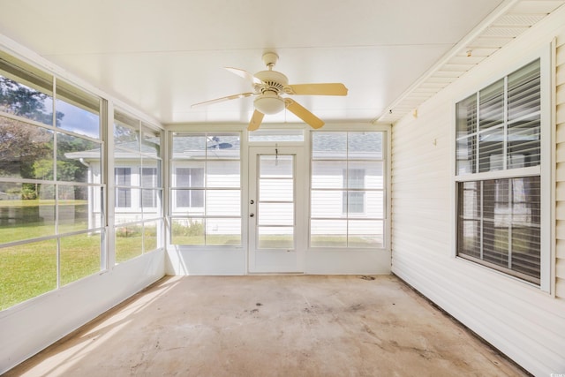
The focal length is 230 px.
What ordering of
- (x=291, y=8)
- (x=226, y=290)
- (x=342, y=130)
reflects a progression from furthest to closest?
(x=342, y=130), (x=226, y=290), (x=291, y=8)

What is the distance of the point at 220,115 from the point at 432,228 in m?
3.30

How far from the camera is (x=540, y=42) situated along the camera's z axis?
1.62 metres

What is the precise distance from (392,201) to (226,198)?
2.83m

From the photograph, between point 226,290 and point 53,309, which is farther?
point 226,290

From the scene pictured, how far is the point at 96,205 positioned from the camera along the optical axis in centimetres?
266

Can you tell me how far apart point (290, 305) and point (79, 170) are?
111 inches

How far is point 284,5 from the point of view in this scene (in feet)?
4.75

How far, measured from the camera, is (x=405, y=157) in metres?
3.44

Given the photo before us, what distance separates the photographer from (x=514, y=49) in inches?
71.2

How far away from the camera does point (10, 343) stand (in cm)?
176

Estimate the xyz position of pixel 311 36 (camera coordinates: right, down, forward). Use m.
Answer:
(0.22, -1.15, 1.72)

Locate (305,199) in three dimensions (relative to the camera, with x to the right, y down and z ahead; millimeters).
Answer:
(384, 196, 3885)

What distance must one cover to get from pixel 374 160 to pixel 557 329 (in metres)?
2.78

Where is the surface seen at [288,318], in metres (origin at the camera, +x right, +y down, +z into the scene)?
(0.06, 1.43, 2.51)

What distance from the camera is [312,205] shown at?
3.90m

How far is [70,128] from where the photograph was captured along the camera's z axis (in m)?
2.35

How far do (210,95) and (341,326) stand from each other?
299 cm

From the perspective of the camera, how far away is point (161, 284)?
3465 millimetres

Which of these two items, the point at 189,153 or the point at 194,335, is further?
the point at 189,153

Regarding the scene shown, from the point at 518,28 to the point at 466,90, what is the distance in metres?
0.68

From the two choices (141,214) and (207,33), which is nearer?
(207,33)

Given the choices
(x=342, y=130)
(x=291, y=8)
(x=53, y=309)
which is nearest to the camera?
(x=291, y=8)
